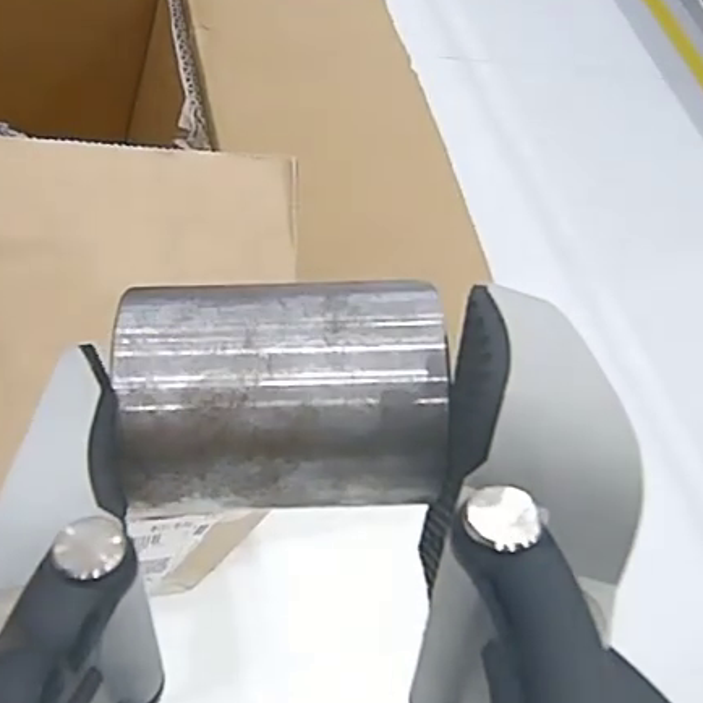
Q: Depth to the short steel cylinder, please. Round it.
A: Approximately 4 inches.
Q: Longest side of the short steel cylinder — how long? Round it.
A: Approximately 2 inches.
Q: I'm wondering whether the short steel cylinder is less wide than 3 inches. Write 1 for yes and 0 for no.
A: 1
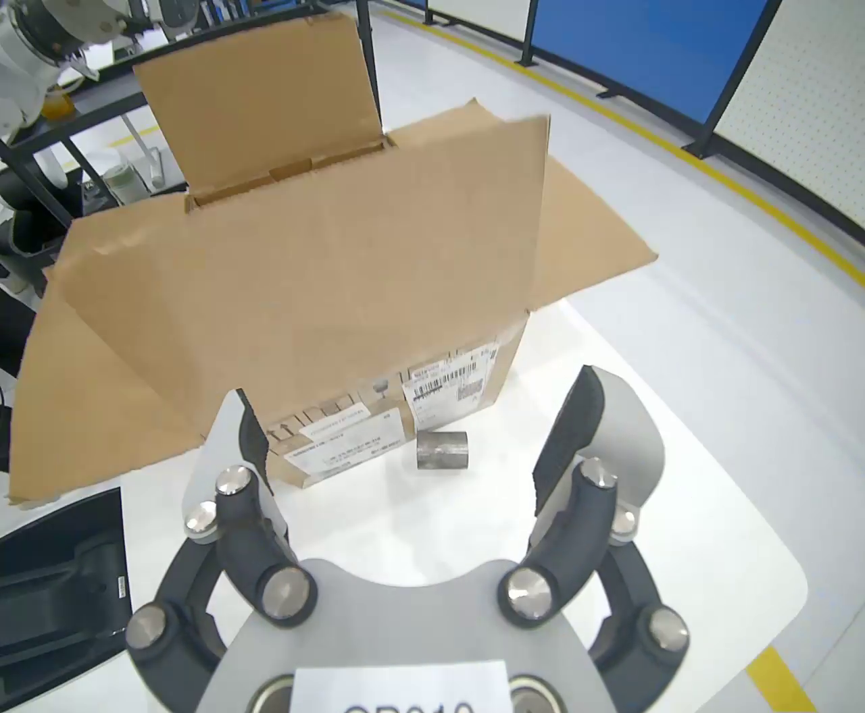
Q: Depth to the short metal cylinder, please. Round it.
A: Approximately 12 inches.
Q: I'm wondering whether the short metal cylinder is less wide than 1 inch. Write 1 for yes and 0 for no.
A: 0
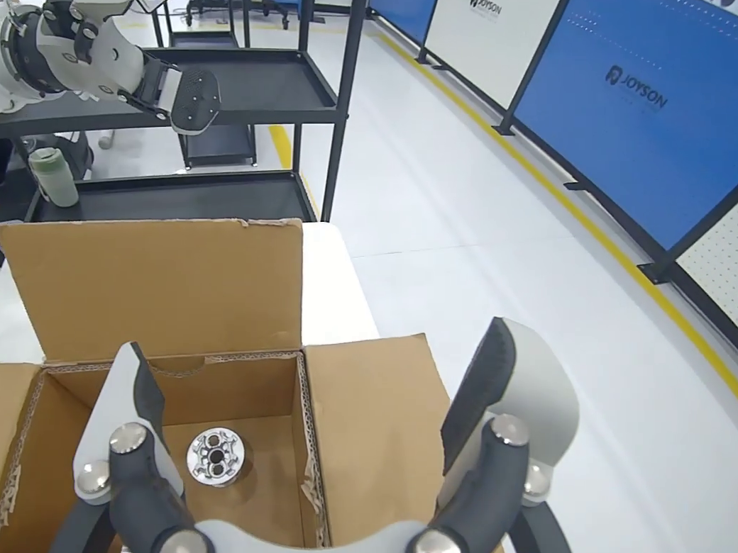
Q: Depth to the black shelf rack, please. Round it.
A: Approximately 29 inches.
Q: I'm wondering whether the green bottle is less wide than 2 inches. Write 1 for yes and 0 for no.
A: 0
